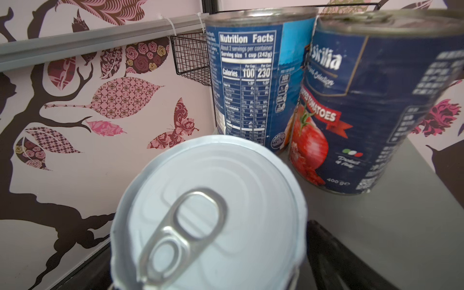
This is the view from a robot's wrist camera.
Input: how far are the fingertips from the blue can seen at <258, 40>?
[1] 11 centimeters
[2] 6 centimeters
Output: 1
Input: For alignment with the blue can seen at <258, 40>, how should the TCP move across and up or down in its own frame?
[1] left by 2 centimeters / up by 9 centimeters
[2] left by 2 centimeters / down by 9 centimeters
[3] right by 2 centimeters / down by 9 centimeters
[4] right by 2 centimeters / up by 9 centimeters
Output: 4
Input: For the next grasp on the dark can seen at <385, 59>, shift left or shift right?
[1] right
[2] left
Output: 1
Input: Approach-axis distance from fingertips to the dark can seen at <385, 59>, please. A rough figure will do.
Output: 2 centimeters
